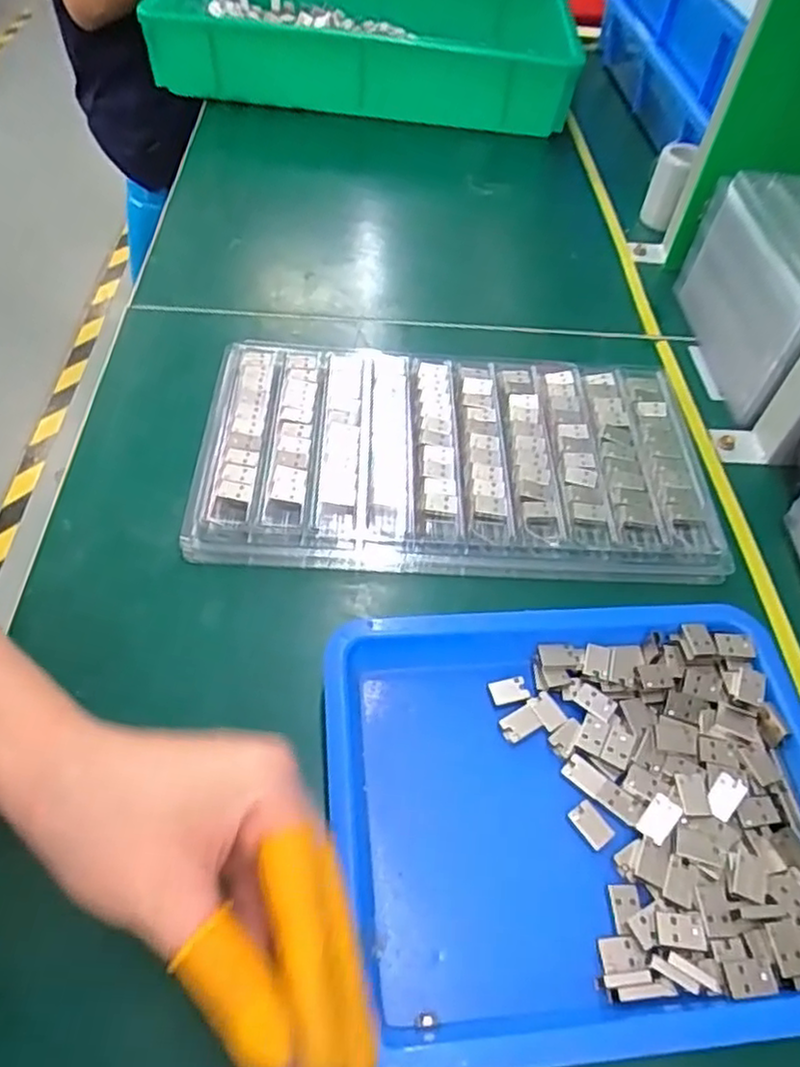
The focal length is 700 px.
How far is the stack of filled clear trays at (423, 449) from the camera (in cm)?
41.7
